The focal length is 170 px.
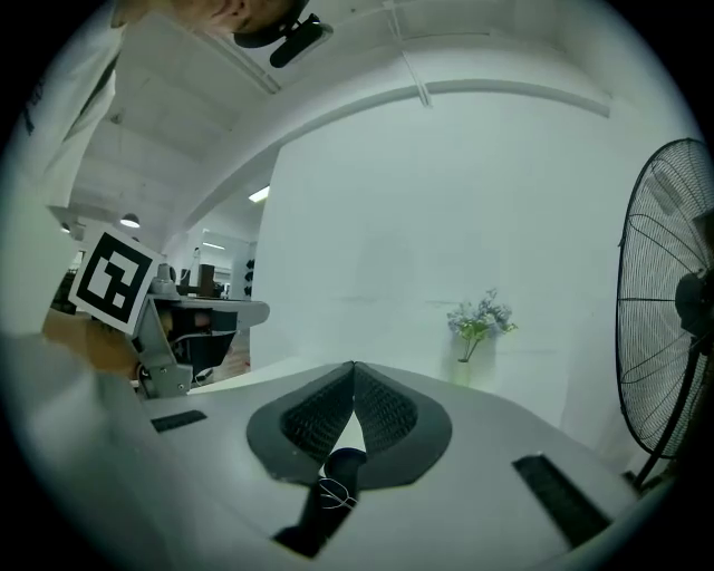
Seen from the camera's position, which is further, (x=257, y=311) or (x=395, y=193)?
(x=395, y=193)

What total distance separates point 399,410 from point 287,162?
1315mm

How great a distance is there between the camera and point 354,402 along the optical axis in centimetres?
10.1

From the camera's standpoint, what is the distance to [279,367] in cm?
56.5

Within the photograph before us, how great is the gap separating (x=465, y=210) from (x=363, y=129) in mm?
680

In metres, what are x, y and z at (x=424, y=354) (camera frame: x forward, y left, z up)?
(0.502, -0.218, -0.232)

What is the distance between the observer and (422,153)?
0.563 metres

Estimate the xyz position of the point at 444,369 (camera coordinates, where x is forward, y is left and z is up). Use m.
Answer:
(0.468, -0.278, -0.277)

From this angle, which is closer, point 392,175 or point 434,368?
point 434,368

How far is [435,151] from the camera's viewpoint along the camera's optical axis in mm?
540

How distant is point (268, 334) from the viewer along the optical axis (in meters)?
0.826

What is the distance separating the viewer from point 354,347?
0.609m

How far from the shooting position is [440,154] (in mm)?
532

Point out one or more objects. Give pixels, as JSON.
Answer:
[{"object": "glasses", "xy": [331, 493]}]

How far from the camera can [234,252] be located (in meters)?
3.897

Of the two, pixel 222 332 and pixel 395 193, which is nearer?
pixel 222 332

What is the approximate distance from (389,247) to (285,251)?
0.543 metres

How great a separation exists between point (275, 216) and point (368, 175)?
0.593 metres
